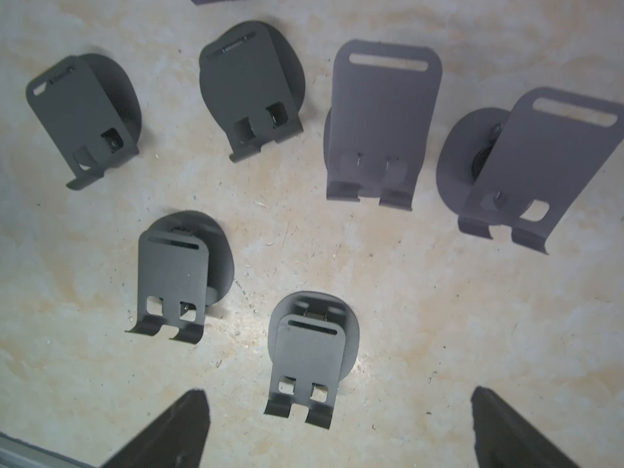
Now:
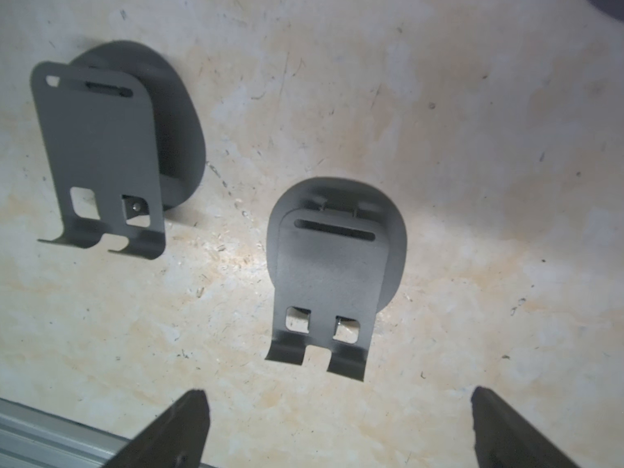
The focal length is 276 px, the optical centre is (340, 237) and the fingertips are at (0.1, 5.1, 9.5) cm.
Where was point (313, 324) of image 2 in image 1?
[297, 388]
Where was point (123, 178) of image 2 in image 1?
[183, 291]
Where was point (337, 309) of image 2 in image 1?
[313, 378]
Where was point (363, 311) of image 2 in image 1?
[330, 380]
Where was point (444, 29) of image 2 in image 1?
[375, 217]
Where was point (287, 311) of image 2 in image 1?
[280, 378]
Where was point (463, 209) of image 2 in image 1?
[392, 314]
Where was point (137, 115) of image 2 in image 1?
[199, 257]
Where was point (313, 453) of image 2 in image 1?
out of view
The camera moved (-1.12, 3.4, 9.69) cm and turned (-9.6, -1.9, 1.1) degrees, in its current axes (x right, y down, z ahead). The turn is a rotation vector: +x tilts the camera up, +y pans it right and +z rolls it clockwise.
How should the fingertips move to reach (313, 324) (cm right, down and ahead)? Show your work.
Same point in image 1: (297, 388)
Lens distortion: small
Corrected for the turn = (297, 388) rotated by (9.6, 1.9, -1.1) degrees = (311, 333)
Parallax in y = 333 − 324 = 9 px, too small to triangulate
Depth by eye ≈ 16.0 cm
Right of the camera ≈ -1.6 cm
Down from the camera ≈ 4.7 cm
Offset = (right, down, depth) − fingertips = (-1.6, 4.7, 16.0) − (0.1, 5.1, 9.5) = (-1.7, -0.4, 6.5) cm
Would the fingertips close on that exact spot? no
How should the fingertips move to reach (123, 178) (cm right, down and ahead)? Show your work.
Same point in image 1: (183, 291)
Lens distortion: small
Corrected for the turn = (183, 291) rotated by (9.6, 1.9, -1.1) degrees = (198, 246)
Parallax in x = 198 − 123 = 75 px
Pixels from centre = 198 − 340 = -142 px
Depth = (focal length × move right − pixels from centre × move ahead) ÷ parallax = (276 × (-1.12) − (-142) × 9.69) ÷ 75 = (-309.12 − (-1375.98)) ÷ 75 = 1066.86 ÷ 75 = 14.2 cm
Right of the camera ≈ -11.2 cm
Down from the camera ≈ -2.9 cm
Offset = (right, down, depth) − fingertips = (-11.2, -2.9, 14.2) − (0.1, 5.1, 9.5) = (-11.3, -8.0, 4.7) cm
Would the fingertips close on that exact spot? no
